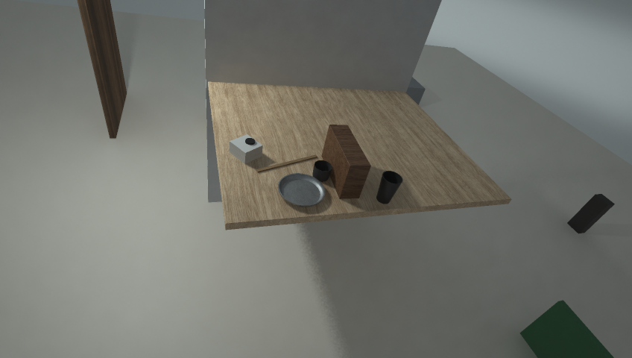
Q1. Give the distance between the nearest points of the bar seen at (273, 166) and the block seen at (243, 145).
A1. about 2.1 in

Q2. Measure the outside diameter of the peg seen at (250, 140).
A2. about 1.5 in

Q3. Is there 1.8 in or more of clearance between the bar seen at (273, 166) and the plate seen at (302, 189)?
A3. yes

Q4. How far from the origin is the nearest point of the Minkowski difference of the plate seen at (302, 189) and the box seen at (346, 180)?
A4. about 2.0 in

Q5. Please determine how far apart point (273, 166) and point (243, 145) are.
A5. about 5.4 in

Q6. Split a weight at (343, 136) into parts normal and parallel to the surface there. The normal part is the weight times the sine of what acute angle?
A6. about 90 degrees

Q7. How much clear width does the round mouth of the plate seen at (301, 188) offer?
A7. about 6.3 in

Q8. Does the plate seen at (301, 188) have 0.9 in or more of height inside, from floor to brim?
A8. no

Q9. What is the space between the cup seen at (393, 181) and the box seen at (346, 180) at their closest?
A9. about 2.3 in

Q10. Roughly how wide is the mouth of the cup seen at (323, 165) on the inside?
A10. about 2.6 in

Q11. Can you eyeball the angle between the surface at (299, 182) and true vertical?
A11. about 88 degrees

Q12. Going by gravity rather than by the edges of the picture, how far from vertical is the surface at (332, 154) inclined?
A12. about 0 degrees

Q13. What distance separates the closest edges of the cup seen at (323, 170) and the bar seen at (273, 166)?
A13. about 2.9 in

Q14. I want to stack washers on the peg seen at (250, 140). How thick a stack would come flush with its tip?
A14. about 0.3 in

